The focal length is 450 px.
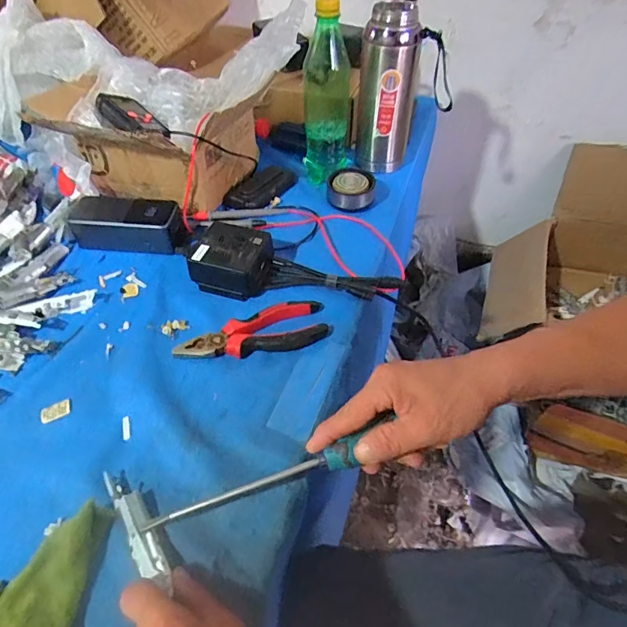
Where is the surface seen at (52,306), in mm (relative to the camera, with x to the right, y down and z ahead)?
(-285, -9, 500)

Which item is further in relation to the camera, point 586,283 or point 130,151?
point 586,283

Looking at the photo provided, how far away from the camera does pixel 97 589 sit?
1.120 feet

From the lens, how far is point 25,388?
0.45 metres

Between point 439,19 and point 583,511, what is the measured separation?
1107mm

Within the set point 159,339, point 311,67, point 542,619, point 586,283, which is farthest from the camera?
point 586,283

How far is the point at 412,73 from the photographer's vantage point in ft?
1.98

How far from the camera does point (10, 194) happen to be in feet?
2.04

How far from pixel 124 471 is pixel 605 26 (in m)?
0.96

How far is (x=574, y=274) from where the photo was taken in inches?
39.21

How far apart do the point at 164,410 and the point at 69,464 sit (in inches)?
3.48

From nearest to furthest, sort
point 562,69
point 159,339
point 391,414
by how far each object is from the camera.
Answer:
point 391,414, point 159,339, point 562,69

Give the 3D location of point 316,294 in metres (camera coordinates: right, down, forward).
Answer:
(0.003, -0.023, 0.520)

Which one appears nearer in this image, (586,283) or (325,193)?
(325,193)

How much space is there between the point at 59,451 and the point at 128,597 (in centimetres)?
16.4

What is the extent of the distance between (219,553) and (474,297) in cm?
87.5

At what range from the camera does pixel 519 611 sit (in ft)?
1.29

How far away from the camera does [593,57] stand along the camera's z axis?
76.5 centimetres

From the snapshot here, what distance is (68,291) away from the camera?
53.0 cm

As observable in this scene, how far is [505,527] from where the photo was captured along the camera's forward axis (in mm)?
897

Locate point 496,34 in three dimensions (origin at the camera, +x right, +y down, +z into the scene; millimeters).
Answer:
(323, -493, 776)

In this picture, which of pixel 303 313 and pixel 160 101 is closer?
pixel 303 313

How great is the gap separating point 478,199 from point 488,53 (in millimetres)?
311
